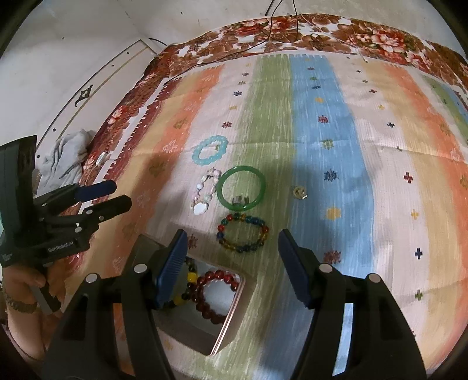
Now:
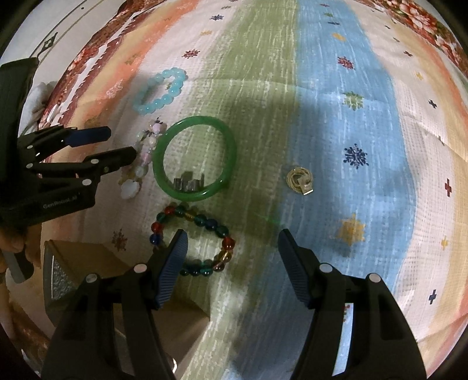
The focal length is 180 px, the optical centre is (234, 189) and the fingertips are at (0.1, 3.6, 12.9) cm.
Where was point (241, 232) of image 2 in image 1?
[271, 222]
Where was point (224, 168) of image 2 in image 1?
[259, 192]
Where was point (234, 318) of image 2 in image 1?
[272, 276]
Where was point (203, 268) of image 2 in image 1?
[251, 246]
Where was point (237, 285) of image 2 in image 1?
[273, 254]
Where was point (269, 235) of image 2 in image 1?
[287, 222]
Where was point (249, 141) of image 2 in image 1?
[271, 176]
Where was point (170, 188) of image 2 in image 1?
[229, 205]
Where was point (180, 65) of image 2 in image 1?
[221, 132]
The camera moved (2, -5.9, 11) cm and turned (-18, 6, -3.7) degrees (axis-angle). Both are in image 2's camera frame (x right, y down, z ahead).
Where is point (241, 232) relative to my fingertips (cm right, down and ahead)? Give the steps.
In image 1: (271, 222)
Lens distortion: small
Corrected for the turn = (271, 222) rotated by (18, -6, 3.7) degrees = (251, 167)
Parallax in y = 167 - 232 = -65 px
Pixels from centre = 167 - 189 = -22 px
Depth = (focal length · move down - pixels from centre · move ahead) / parallax = (180 · (-5.9) - (-22) · 11) / (-65) = (-1062 - (-242)) / (-65) = -820 / (-65) = 12.6 cm
Right of the camera = (x - centre x) · depth / focal length = (241 - 234) · 12.6 / 180 = 0.5 cm
Down from the camera = (y - centre y) · depth / focal length = (232 - 189) · 12.6 / 180 = 3.0 cm
Offset = (right, down, depth) - fingertips = (0.5, 3.0, 12.6) - (0.1, 3.6, 12.9) = (0.4, -0.6, -0.3) cm
Between the fingers? yes
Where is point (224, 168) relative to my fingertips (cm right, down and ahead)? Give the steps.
In image 1: (259, 192)
Lens distortion: small
Corrected for the turn = (259, 192) rotated by (18, -6, 3.7) degrees = (242, 135)
Parallax in y = 135 - 168 = -33 px
Pixels from centre = 135 - 189 = -54 px
Depth = (focal length · move down - pixels from centre · move ahead) / parallax = (180 · (-5.9) - (-54) · 11) / (-33) = (-1062 - (-594)) / (-33) = -468 / (-33) = 14.2 cm
Right of the camera = (x - centre x) · depth / focal length = (224 - 234) · 14.2 / 180 = -0.8 cm
Down from the camera = (y - centre y) · depth / focal length = (168 - 189) · 14.2 / 180 = -1.7 cm
Offset = (right, down, depth) - fingertips = (-0.8, -1.7, 14.2) - (0.1, 3.6, 12.9) = (-0.9, -5.3, 1.3) cm
Between the fingers? no
